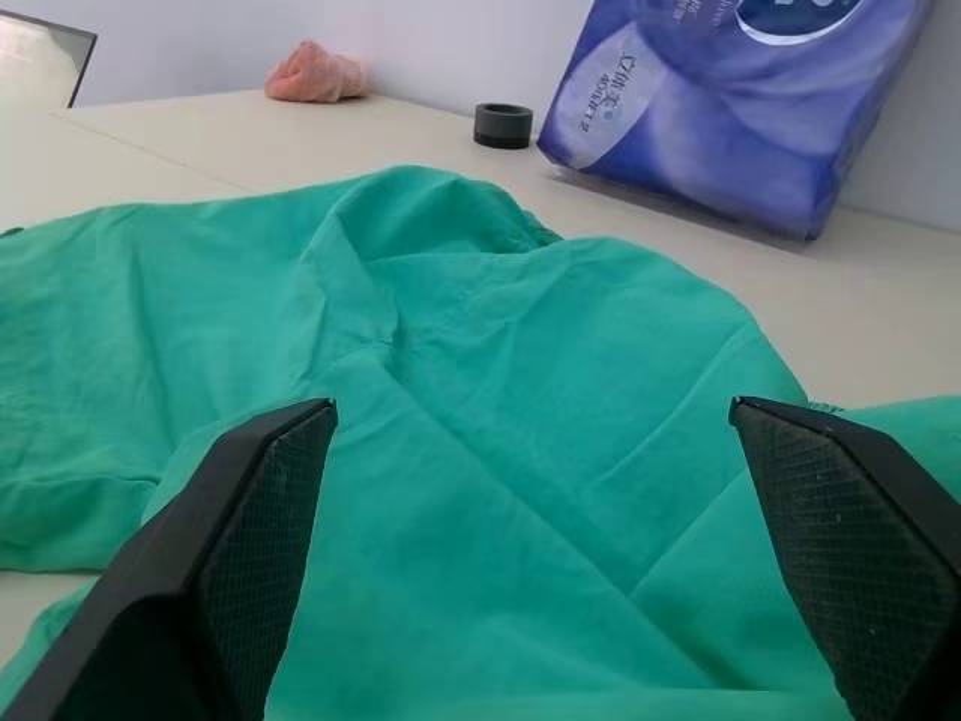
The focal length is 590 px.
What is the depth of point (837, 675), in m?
0.074
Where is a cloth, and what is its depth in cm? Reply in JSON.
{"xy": [311, 75], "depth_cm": 71.3}
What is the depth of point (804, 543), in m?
0.081
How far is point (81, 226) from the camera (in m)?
0.294
